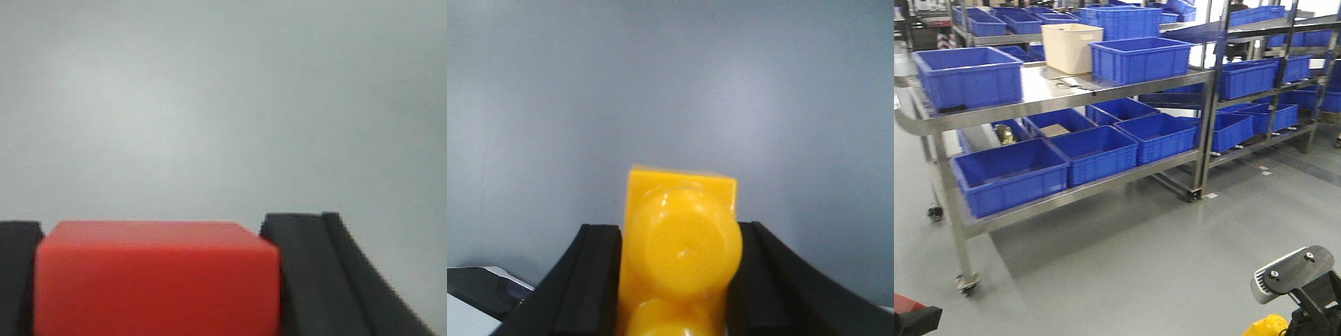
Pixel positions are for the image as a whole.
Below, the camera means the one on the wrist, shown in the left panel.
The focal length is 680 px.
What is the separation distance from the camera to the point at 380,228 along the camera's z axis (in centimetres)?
119.8

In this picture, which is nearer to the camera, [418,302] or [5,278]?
[5,278]

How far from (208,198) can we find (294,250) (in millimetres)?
1079

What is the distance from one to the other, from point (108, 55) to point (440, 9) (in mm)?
687

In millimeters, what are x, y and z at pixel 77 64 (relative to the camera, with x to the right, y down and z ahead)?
(-279, -198, 1269)

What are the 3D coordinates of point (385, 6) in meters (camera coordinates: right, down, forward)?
(0.333, -0.334, 1.416)

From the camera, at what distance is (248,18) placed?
4.481ft

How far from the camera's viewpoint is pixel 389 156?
1.26 meters

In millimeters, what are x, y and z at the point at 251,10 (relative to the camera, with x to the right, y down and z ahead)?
(59, -322, 1376)

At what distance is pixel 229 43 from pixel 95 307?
126.7cm

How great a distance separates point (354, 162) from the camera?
124.7 cm

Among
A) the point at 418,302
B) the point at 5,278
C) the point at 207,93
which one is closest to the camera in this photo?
the point at 5,278

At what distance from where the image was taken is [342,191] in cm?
121.9

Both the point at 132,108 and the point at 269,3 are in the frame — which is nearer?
the point at 132,108

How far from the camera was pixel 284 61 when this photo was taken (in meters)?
1.33

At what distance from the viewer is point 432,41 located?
138.5 cm

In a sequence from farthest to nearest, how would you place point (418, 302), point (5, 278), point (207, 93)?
1. point (207, 93)
2. point (418, 302)
3. point (5, 278)

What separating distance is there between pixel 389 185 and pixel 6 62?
73.8 centimetres

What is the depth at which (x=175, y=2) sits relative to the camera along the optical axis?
1.36 metres

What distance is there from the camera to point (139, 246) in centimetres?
9.6

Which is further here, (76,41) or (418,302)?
(76,41)

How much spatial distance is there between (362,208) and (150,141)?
383 millimetres

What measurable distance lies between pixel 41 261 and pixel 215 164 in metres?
1.12
